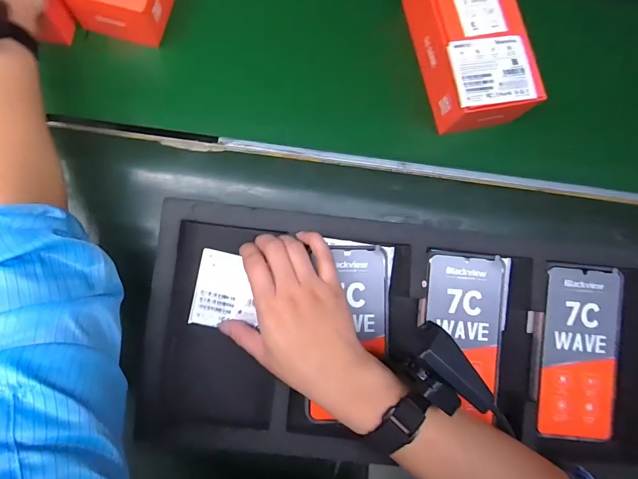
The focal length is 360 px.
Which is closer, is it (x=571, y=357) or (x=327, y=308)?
(x=327, y=308)

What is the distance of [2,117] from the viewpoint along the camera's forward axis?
252 millimetres

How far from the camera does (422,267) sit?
350 millimetres

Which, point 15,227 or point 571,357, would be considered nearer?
point 15,227

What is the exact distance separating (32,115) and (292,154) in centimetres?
24.9

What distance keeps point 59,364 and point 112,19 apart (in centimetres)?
36.8

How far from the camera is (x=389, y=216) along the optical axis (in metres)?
0.417

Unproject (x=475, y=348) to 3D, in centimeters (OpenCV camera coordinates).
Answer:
(14.5, 10.3, 35.6)

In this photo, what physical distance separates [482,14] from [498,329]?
0.334m

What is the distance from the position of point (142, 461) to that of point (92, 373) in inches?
7.37

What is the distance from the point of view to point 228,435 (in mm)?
309

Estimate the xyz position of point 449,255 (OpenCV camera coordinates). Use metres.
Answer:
(0.123, 0.016, 0.358)

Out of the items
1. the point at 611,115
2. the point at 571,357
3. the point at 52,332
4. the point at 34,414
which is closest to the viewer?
the point at 34,414

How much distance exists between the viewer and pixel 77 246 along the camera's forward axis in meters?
0.240

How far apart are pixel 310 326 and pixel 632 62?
2.803 feet

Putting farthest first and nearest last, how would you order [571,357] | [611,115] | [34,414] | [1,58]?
1. [611,115]
2. [571,357]
3. [1,58]
4. [34,414]

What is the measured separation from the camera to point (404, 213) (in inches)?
16.59

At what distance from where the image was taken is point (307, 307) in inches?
11.47

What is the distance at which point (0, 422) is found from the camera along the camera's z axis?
0.550ft

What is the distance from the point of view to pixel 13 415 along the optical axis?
17.3cm

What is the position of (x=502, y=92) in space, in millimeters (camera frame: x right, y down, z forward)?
(192, -156, 402)

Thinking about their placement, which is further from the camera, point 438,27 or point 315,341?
point 438,27

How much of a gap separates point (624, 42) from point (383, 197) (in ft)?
2.426
